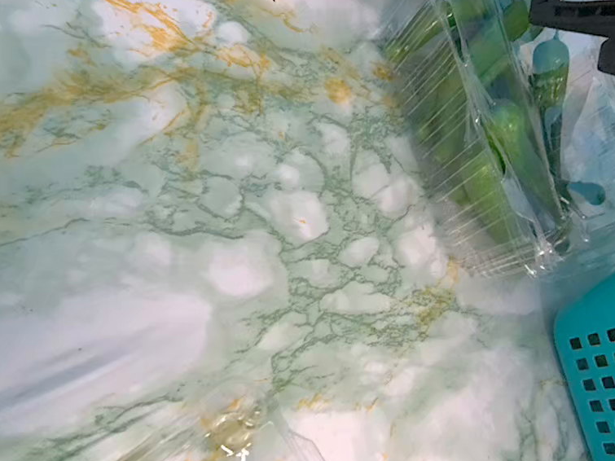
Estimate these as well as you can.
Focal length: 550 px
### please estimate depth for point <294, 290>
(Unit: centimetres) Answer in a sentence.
I'd estimate 23.1 centimetres.

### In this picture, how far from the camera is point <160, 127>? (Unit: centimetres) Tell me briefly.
22.8 centimetres from the camera.

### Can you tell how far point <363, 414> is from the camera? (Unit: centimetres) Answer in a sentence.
Point <363, 414> sits about 22.6 centimetres away.

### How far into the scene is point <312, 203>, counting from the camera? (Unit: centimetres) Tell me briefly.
25.2 centimetres.

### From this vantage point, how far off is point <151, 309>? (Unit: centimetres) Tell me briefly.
Depth: 20.1 centimetres.

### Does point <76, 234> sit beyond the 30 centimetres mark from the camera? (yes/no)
no

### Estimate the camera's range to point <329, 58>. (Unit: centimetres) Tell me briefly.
About 28.8 centimetres.

